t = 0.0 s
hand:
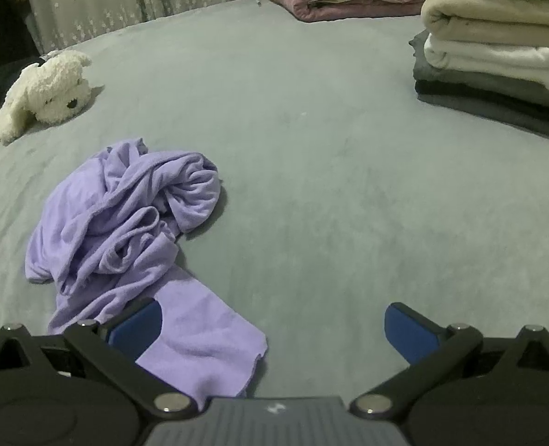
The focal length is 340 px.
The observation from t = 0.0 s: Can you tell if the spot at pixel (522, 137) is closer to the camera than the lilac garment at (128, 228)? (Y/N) N.
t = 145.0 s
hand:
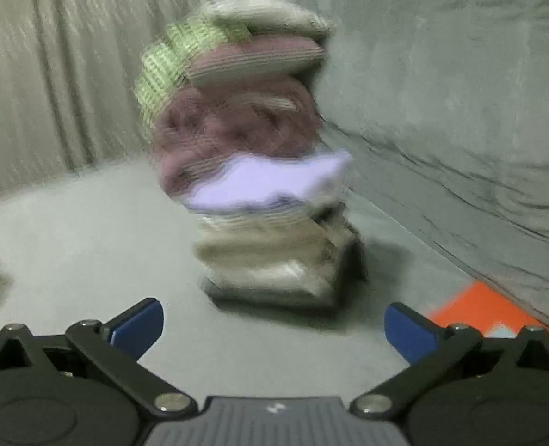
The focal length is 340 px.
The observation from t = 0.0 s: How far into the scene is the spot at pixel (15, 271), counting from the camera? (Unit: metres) Approximately 0.257 metres.
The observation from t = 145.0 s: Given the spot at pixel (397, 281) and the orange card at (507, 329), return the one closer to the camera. The orange card at (507, 329).
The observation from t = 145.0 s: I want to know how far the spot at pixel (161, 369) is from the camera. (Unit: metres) Approximately 0.393 metres.
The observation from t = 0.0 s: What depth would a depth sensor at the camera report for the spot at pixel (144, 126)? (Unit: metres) Approximately 0.427 metres.
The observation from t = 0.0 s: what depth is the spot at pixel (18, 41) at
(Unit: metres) Approximately 1.697 metres.
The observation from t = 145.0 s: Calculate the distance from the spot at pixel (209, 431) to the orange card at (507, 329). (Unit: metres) Approximately 0.439 metres.
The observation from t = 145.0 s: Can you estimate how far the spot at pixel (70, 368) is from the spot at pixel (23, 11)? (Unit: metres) Approximately 2.724 metres.
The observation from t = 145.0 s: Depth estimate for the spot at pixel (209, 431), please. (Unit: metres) Approximately 0.049 metres.
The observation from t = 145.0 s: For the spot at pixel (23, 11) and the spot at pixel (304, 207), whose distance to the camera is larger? The spot at pixel (23, 11).
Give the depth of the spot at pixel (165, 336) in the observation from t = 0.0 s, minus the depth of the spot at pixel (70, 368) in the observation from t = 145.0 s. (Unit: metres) 0.123 metres.
